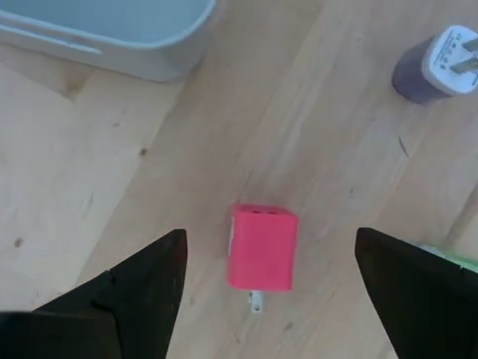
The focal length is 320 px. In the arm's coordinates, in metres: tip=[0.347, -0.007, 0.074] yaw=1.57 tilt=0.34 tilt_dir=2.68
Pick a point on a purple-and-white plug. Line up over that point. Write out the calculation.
Purple-and-white plug: at (442, 64)
Where the gripper would land: (246, 217)
Gap right in the image ≈ 0.098 m
Gap up in the image ≈ 0.075 m
Image right, in the arm's axes = (cos(yaw), sin(yaw)) = (cos(1.57), sin(1.57)) = (0.001, 1.000)
Image up, in the arm's axes = (-sin(yaw), cos(yaw)) = (-1.000, 0.001)
Move = gap right · image right + gap up · image up = 0.098 · (0.001, 1.000) + 0.075 · (-1.000, 0.001) = (-0.075, 0.098) m
Target = tip + move = (0.347, -0.007) + (-0.075, 0.098) = (0.272, 0.091) m
Distance to move = √((-0.075)² + 0.098²) = 0.123 m
Lined up to begin with (within 0.02 m)? 0.123 ≥ 0.02, so no
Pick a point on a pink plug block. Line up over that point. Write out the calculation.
Pink plug block: at (263, 247)
Where the gripper would land: (246, 217)
Gap right in the image ≈ 0.008 m
Gap up in the image ≈ -0.016 m
Image right, in the arm's axes = (cos(yaw), sin(yaw)) = (cos(1.57), sin(1.57)) = (0.001, 1.000)
Image up, in the arm's axes = (-sin(yaw), cos(yaw)) = (-1.000, 0.001)
Move = gap right · image right + gap up · image up = 0.008 · (0.001, 1.000) + (-0.016) · (-1.000, 0.001) = (0.016, 0.008) m
Target = tip + move = (0.347, -0.007) + (0.016, 0.008) = (0.363, 0.001) m
Distance to move = √(0.016² + 0.008²) = 0.018 m
Lined up to begin with (within 0.02 m)? 0.018 < 0.02, so yes
